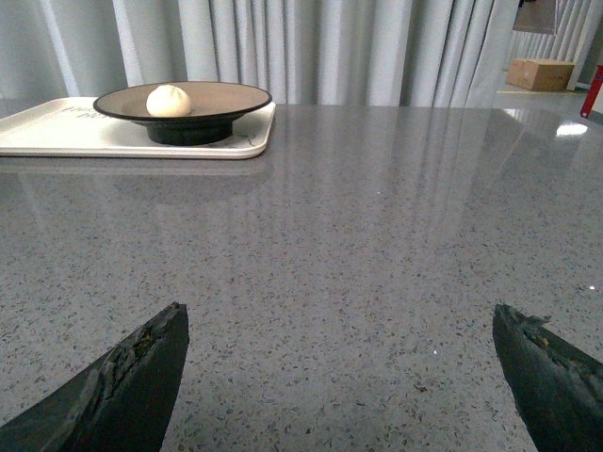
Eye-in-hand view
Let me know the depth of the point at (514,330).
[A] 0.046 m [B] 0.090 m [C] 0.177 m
[B]

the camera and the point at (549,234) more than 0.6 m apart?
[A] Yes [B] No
[B]

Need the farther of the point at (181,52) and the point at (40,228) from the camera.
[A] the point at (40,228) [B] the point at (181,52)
[B]

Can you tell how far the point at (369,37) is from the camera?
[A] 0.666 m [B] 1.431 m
[A]

